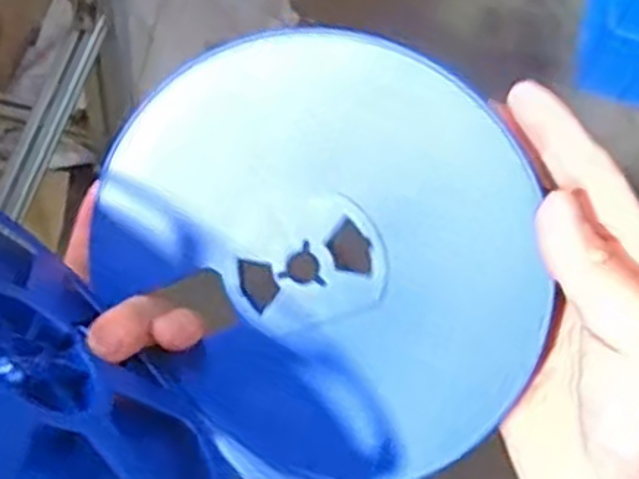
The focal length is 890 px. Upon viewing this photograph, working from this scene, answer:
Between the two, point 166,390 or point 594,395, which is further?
point 166,390

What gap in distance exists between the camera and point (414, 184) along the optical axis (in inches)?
12.90

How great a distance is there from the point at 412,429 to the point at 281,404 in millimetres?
50

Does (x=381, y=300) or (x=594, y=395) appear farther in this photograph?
(x=381, y=300)

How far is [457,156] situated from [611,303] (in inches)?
2.75

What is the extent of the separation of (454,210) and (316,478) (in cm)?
11.5

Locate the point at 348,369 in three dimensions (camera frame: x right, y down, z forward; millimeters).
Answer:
(10, 49, 343)

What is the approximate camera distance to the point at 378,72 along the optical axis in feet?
1.061

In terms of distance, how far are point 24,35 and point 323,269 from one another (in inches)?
59.03

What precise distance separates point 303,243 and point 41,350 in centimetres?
10.9

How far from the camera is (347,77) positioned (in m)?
0.327

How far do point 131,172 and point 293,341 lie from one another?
9.2 centimetres

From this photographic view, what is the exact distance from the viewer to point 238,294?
34.6 cm

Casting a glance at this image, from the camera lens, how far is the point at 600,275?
0.985 ft

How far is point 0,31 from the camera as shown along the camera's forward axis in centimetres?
159.6

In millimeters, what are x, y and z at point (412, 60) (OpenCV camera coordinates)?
(32, -63, 320)

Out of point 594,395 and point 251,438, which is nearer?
point 594,395

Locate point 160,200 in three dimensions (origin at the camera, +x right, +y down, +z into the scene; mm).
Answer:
(-63, -15, 347)

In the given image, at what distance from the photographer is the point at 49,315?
0.956 feet

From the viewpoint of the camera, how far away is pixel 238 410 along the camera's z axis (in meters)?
0.349

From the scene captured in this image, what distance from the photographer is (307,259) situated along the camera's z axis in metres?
0.341
